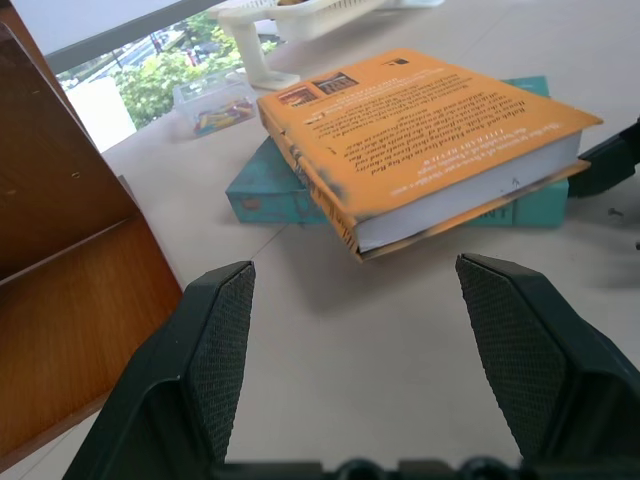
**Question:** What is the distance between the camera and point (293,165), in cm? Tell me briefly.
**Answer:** The camera is 26.3 cm from point (293,165).

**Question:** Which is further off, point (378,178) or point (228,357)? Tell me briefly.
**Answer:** Point (378,178) is further away.

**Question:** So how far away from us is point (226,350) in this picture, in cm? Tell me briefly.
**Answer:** Roughly 7.7 cm.

